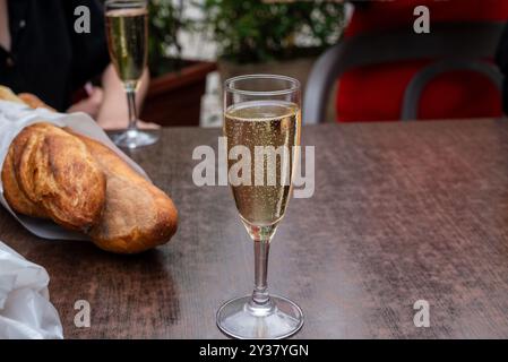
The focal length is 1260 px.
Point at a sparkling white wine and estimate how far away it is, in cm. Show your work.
Position in the image: (264, 134)
Endpoints: (264, 101), (266, 231)
Apparent size = sqrt((266 - 264)^2 + (231 - 101)^2) = 130 px
Physical size: about 9.4 cm
Depth = focal length * physical size / apparent size = 1260 * 9.4 / 130 = 91.1 cm
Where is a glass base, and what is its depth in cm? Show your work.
Position in the image: (259, 318)
Endpoints: (217, 319), (302, 318)
Apparent size = sqrt((302 - 217)^2 + (319 - 318)^2) = 85 px
Physical size: about 6.4 cm
Depth = focal length * physical size / apparent size = 1260 * 6.4 / 85 = 94.9 cm
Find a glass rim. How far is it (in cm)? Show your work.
Position in the image: (263, 93)
Endpoints: (224, 85), (299, 85)
Apparent size = 299 - 224 = 75 px
Physical size: about 5.6 cm
Depth = focal length * physical size / apparent size = 1260 * 5.6 / 75 = 94.1 cm
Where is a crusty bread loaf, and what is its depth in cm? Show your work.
Position in the image: (130, 207)
Endpoints: (69, 130), (151, 248)
Apparent size = sqrt((151 - 69)^2 + (248 - 130)^2) = 144 px
Physical size: about 11.8 cm
Depth = focal length * physical size / apparent size = 1260 * 11.8 / 144 = 103.2 cm
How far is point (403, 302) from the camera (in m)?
0.960
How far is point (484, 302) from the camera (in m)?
0.955
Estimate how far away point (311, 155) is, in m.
1.320
